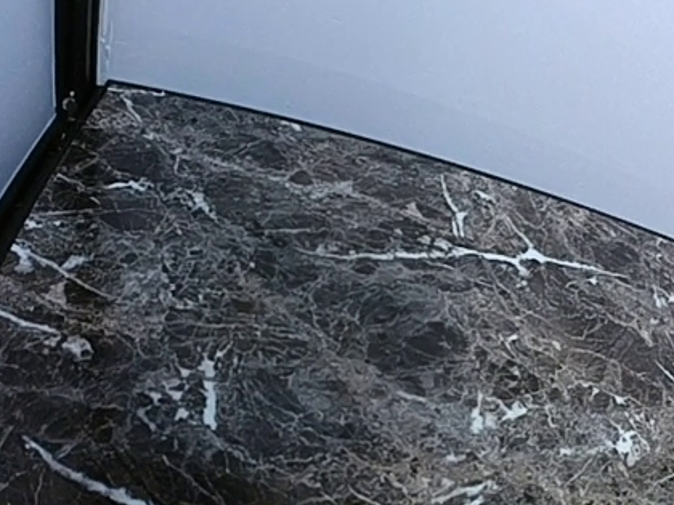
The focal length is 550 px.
<question>Need depth of pixel <77, 489> from the camera. Answer in centimetres. No need to be exact.</question>
<answer>21</answer>
<question>Distance from pixel <668, 220> to pixel <371, 63>? Answer in centimetres. No need to be exact.</question>
<answer>37</answer>
<question>What depth would a depth sensor at the camera report for pixel <668, 220>? Answer in centimetres. No need to be exact.</question>
<answer>54</answer>
<question>In this image, is pixel <371, 63> over 73 cm away from the camera? Yes or no?</question>
<answer>No</answer>
<question>Tell me how far it is between pixel <283, 31> and pixel <323, 340>. Answer in centimetres. No need to be exact.</question>
<answer>25</answer>
<question>Now determine: pixel <573, 246> or pixel <323, 340>, which is farther from the camera?</question>
<answer>pixel <573, 246></answer>
<question>Tell me how far into the scene pixel <562, 289> sits, measured from the camera. Answer in centimetres. No need to be exact.</question>
<answer>40</answer>
<question>distance camera pixel <283, 31>
Answer in centimetres. No need to be exact.</question>
<answer>41</answer>
